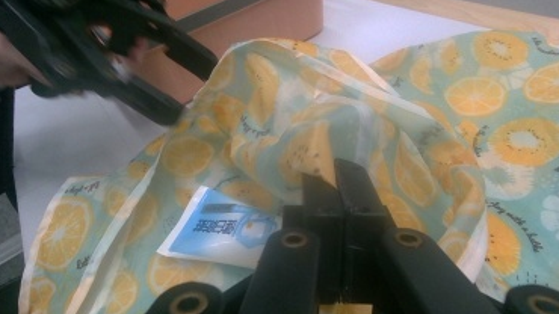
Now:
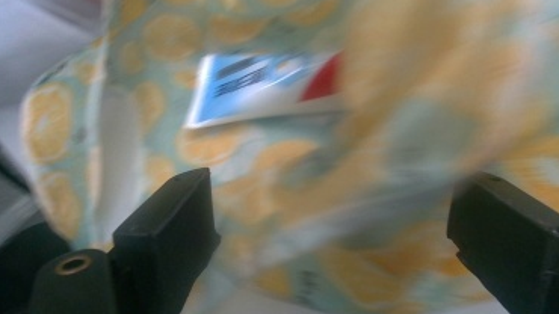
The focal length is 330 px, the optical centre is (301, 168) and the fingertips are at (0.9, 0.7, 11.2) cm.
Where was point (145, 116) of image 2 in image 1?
[136, 226]
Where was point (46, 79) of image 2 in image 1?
[77, 190]
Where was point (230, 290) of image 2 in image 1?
out of view
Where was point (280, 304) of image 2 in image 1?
out of view
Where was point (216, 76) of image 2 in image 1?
[203, 208]
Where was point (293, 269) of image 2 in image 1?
out of view
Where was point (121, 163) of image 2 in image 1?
[97, 281]
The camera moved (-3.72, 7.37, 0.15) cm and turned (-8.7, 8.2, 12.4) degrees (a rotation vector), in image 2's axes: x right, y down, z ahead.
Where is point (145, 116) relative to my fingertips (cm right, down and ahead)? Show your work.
Match in image 1: (136, 226)
Lens distortion: small
With the camera's turn undone = (136, 226) rotated by (8.7, -8.2, -12.4) degrees = (90, 219)
Disparity in y = 219 - 116 = 103 px
Pixels from centre = 219 - 168 = 51 px
Depth = (focal length · move down - pixels from centre · move ahead) / disparity = (330 · 7.37 - 51 · 0.15) / 103 = (2432.1 - 7.65) / 103 = 2424.45 / 103 = 23.5 cm
Right of the camera = (x - centre x) · depth / focal length = (145 - 301) · 23.5 / 330 = -11.1 cm
Down from the camera = (y - centre y) · depth / focal length = (116 - 168) · 23.5 / 330 = -3.7 cm
From the fingertips = (right, down, depth) - fingertips = (-11.1, -3.7, 23.5) - (0.9, 0.7, 11.2) = (-12.0, -4.4, 12.3) cm
Between the fingers? no
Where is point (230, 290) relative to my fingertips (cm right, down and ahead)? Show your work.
Match in image 1: out of view, so can't triangulate
Depth ≈ 16.8 cm
Right of the camera = (x - centre x) · depth / focal length = (230 - 301) · 16.8 / 330 = -3.6 cm
Down from the camera = (y - centre y) · depth / focal length = (290 - 168) · 16.8 / 330 = 6.2 cm
From the fingertips = (right, down, depth) - fingertips = (-3.6, 6.2, 16.8) - (0.9, 0.7, 11.2) = (-4.5, 5.5, 5.6) cm
Between the fingers? no
